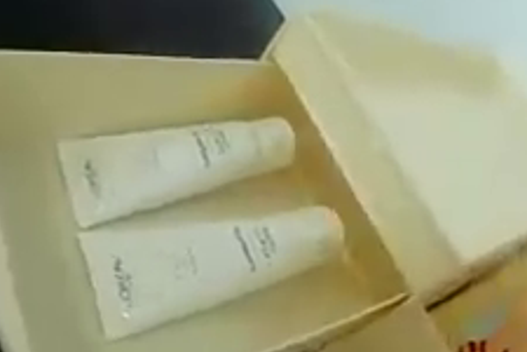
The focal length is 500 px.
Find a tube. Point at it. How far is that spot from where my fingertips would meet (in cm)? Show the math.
Where the fingertips would meet: pixel (329, 313), depth ≈ 12.8 cm
Tube: pixel (132, 172), depth ≈ 18.7 cm
Forward = object depth − fingertip depth = 18.7 − 12.8 = 5.9 cm
Right of the fingertips ≈ -7.2 cm
Down from the fingertips ≈ -3.1 cm
Straight-line distance = √(forward² + right² + down²) = √(5.9² + (-7.2)² + (-3.1)²) = 9.8 cm
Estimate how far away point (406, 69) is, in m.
0.252
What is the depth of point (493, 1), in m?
0.365
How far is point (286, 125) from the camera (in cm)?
23.2
